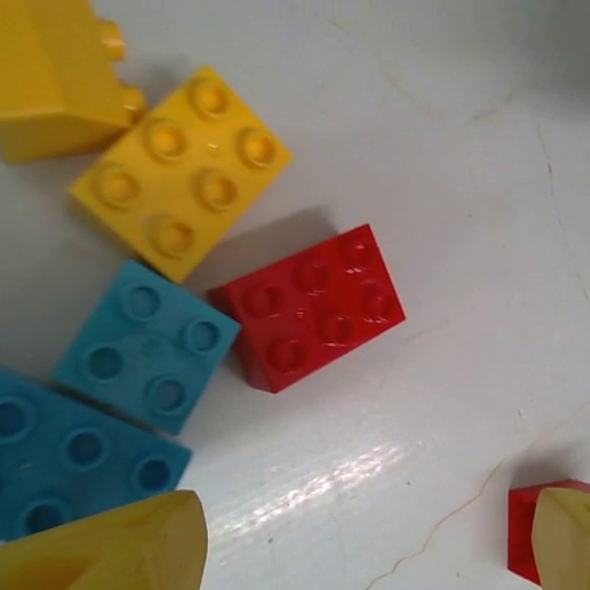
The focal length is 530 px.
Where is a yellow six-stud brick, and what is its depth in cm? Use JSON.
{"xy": [181, 166], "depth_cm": 12.8}
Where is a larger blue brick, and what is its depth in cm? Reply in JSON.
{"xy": [24, 457], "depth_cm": 11.0}
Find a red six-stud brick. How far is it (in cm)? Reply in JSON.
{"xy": [309, 306], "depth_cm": 14.5}
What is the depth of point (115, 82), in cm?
12.3
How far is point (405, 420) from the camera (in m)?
0.184
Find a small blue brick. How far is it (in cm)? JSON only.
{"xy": [142, 346], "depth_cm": 12.3}
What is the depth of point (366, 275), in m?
0.154
